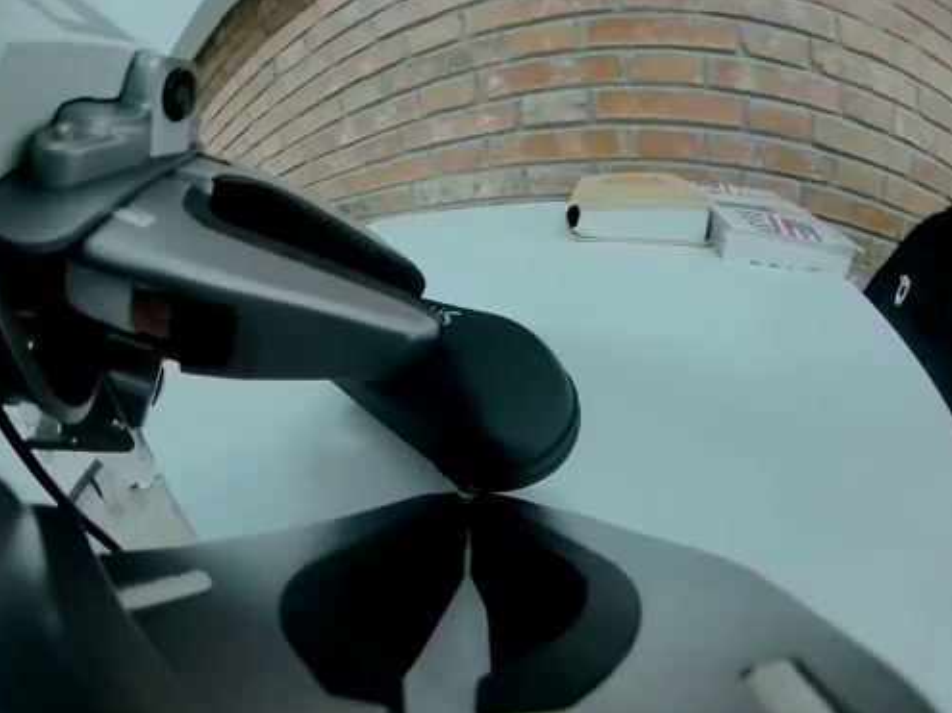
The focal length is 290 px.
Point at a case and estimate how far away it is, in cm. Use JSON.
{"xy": [491, 396], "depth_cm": 9.4}
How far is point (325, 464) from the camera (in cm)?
13.9
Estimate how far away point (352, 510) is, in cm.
11.7
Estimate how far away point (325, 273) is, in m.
0.069
